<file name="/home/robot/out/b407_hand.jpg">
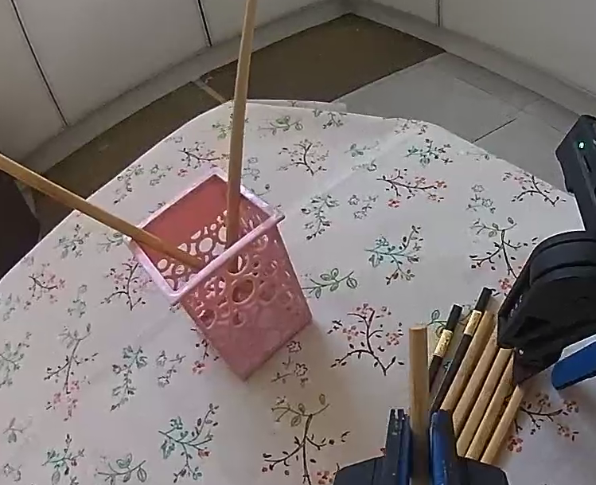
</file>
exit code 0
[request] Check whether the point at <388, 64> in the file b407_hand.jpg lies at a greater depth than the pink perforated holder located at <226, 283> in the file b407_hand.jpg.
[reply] yes
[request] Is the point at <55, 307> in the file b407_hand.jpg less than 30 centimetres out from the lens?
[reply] no
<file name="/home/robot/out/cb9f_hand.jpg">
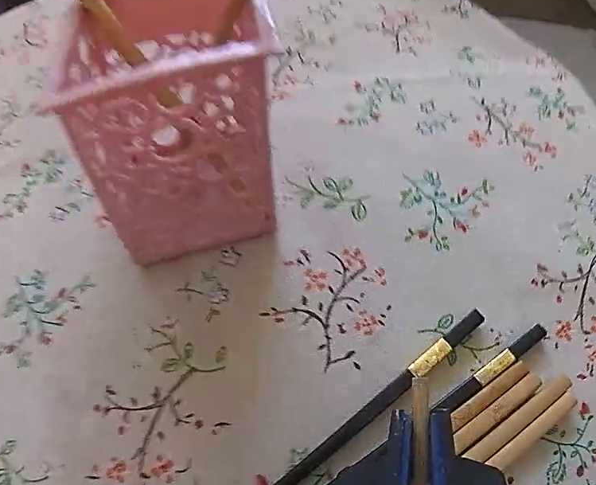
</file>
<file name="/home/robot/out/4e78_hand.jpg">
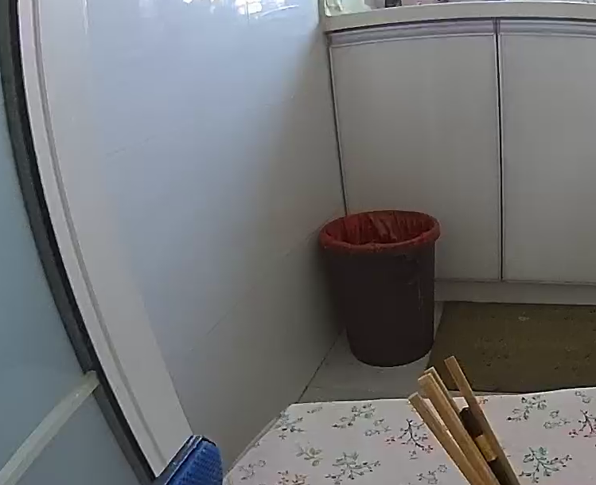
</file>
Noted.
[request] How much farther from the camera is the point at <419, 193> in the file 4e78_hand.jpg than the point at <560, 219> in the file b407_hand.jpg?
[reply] 82.5 centimetres
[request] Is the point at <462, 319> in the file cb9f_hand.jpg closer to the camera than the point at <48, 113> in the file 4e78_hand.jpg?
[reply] yes
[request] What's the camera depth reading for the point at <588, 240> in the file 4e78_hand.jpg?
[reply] 103.5 centimetres
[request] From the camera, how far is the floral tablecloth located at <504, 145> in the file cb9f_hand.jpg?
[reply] 25.7 centimetres
